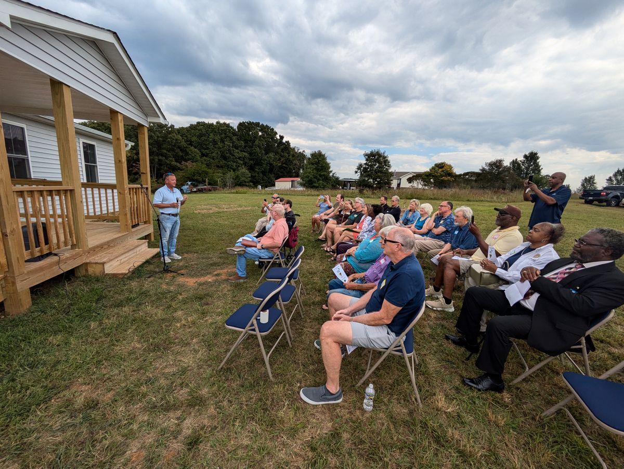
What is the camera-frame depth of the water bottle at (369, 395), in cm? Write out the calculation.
Edge pixels: (371, 383), (367, 411)
Real span parallel to the image plane ≈ 24.5 cm
Span in pixels = √((371 − 367)² + (411 − 383)²) = 28 px
Focal length ≈ 260 px
Distance = focal length × real span / span in pixels = 260 × 24.5 / 28 = 227.5 cm
